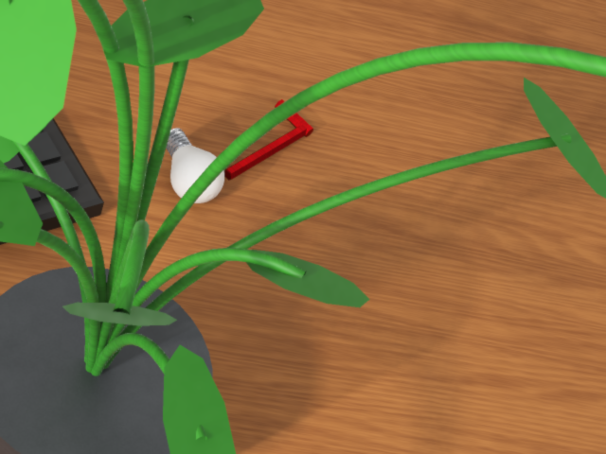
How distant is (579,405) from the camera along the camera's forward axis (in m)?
0.624

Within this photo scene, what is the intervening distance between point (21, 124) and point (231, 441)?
0.595 feet

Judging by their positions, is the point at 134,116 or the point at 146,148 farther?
the point at 134,116

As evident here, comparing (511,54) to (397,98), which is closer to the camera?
(511,54)

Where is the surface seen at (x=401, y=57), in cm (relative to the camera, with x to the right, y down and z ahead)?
(2.2, -3.9, 29.0)

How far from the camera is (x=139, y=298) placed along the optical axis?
0.423 meters

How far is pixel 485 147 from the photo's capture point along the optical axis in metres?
0.716

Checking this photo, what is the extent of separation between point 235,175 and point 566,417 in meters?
0.202

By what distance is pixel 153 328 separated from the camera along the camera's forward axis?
48.3 cm

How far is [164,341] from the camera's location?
0.481m

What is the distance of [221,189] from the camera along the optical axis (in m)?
0.625

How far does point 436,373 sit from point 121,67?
1.073ft

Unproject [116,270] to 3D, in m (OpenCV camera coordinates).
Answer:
(-0.060, 0.014, 0.412)

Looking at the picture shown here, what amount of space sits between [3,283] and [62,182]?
0.184 feet

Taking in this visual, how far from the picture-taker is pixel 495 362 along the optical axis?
62.5 centimetres

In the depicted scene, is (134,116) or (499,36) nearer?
(134,116)

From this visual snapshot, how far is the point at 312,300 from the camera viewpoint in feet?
2.019
